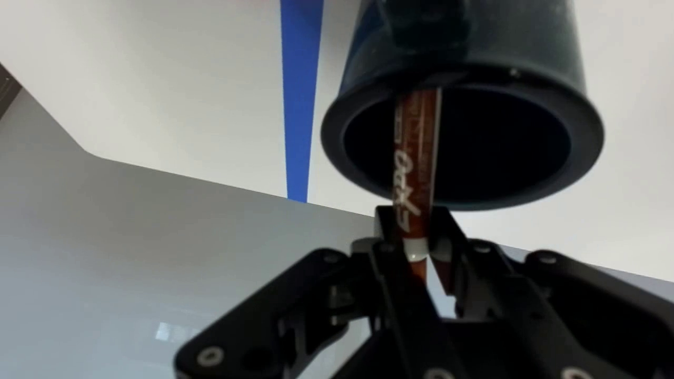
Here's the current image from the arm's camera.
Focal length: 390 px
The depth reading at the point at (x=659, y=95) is 22 centimeters.
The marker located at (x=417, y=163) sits 15 centimeters from the camera.
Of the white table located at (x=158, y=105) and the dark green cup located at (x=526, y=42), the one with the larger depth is the white table.
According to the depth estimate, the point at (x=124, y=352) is 91 centimeters from the camera.
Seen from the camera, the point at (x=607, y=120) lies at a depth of 25 centimeters.
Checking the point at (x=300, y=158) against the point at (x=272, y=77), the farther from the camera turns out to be the point at (x=300, y=158).
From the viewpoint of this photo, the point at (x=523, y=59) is 12 centimeters away.
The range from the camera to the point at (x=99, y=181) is 111 centimeters.
